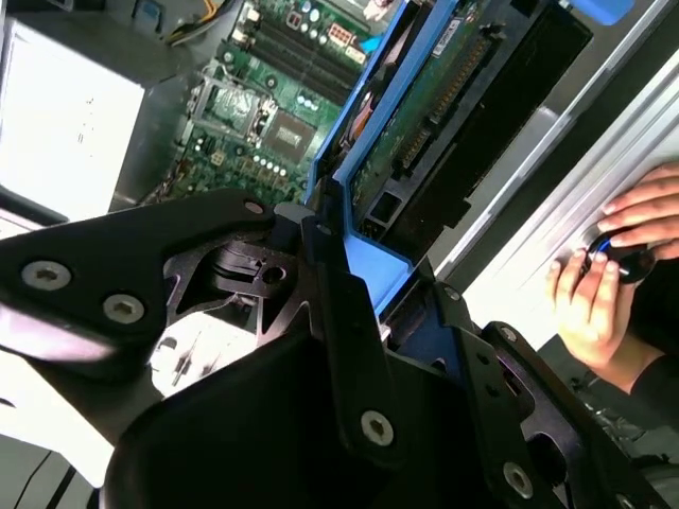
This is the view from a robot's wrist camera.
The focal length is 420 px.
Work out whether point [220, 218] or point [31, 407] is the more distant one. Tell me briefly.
Point [220, 218] is farther.

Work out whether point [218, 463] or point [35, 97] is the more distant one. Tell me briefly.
Point [35, 97] is farther.

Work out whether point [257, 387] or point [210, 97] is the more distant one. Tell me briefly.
Point [210, 97] is farther.

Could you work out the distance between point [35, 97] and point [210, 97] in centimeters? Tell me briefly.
~15.0 centimetres

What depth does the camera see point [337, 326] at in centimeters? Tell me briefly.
I'd say 8.2 centimetres.

